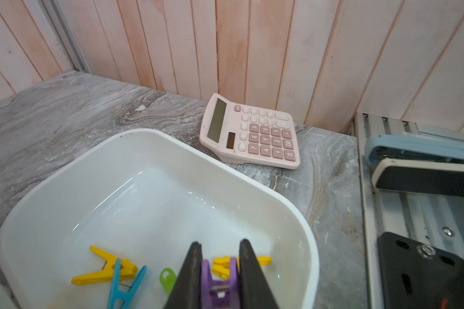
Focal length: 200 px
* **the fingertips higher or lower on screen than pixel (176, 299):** higher
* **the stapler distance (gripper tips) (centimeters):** 27.7
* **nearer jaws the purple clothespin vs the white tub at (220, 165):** purple clothespin
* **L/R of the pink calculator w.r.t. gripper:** right
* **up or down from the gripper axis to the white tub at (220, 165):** down
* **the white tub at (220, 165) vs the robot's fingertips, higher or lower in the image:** higher
